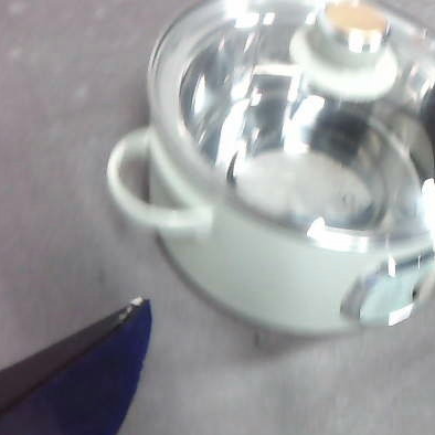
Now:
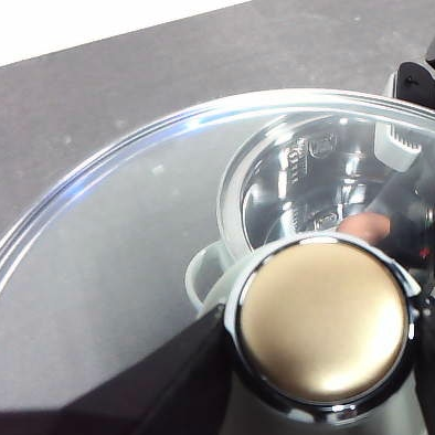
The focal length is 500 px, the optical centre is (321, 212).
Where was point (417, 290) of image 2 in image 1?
moved
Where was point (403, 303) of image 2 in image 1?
moved
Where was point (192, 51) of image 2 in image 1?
out of view
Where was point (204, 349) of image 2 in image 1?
on the gripper
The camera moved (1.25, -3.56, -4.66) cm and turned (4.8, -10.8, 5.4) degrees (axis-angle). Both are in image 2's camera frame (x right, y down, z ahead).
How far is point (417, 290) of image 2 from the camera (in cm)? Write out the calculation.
Same point in image 1: it moved, so can't triangulate
Depth ≈ 11.4 cm
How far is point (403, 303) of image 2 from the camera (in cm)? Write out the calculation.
Same point in image 1: it moved, so can't triangulate
Depth ≈ 11.0 cm
